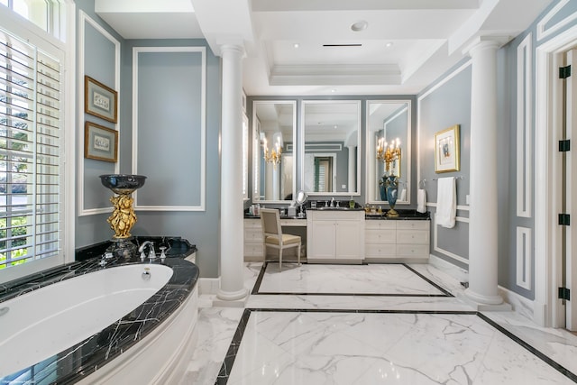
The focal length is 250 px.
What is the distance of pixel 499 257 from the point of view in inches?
103

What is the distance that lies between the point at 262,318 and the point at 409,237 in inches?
109

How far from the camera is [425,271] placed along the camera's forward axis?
3604 millimetres

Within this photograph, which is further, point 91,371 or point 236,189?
point 236,189

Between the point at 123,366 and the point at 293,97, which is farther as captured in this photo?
the point at 293,97

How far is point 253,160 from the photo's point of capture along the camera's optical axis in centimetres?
454

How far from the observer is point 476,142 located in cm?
252

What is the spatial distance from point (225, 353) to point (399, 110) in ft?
14.7

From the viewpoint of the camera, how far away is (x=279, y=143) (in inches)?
179

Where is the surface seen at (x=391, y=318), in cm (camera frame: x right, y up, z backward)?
(95, -116, -229)

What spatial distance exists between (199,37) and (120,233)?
90.1 inches

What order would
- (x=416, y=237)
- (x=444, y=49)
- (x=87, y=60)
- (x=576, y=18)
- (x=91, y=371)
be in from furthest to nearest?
(x=416, y=237) → (x=444, y=49) → (x=87, y=60) → (x=576, y=18) → (x=91, y=371)

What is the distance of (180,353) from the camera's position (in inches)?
61.4

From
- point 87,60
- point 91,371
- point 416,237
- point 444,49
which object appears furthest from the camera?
point 416,237

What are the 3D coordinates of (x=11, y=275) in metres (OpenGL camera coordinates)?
(-1.90, -0.57, -1.72)

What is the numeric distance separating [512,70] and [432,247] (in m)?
2.51

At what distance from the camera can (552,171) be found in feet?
7.05

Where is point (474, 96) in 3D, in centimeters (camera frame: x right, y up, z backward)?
(190, 97, -255)

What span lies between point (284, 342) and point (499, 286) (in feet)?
7.75

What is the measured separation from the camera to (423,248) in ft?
13.0

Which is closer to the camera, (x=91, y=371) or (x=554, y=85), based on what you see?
(x=91, y=371)

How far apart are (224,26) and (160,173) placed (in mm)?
1676

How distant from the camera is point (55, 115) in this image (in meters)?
2.06
